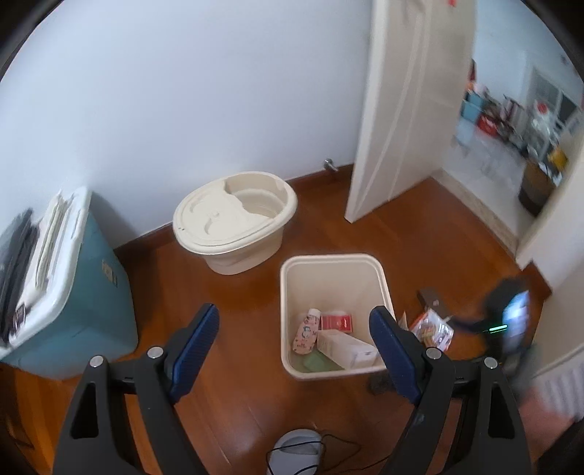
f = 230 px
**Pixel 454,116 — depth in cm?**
88.2 cm

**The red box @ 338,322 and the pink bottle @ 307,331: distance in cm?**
9.1 cm

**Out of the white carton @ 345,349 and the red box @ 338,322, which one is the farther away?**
the red box

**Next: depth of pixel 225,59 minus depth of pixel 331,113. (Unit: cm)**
-31.3 cm

